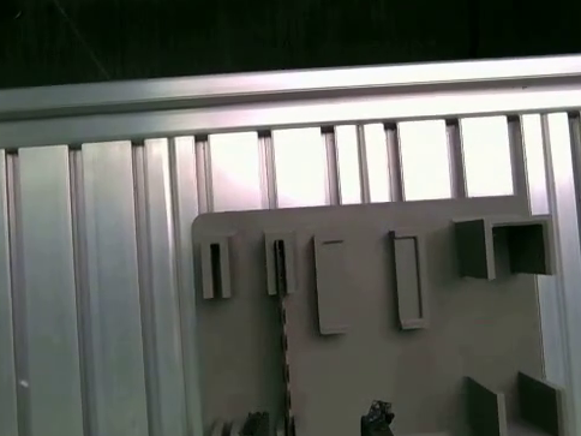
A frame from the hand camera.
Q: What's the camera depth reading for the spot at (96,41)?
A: Roughly 1.099 m from the viewpoint.
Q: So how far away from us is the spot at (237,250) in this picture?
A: About 0.288 m.
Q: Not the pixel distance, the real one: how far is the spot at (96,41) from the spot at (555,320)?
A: ~1.119 m
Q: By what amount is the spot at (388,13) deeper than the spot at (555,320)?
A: 0.823 m farther.
